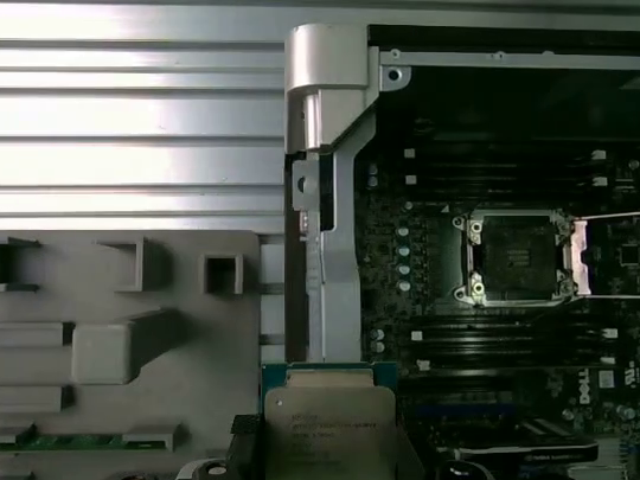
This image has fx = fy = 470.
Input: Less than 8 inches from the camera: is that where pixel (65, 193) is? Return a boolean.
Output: False
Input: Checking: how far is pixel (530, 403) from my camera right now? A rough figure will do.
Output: 14 inches
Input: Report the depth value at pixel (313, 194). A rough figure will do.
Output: 9 inches
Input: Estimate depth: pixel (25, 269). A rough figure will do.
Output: 14 inches
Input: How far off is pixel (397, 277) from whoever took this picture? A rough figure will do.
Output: 14 inches
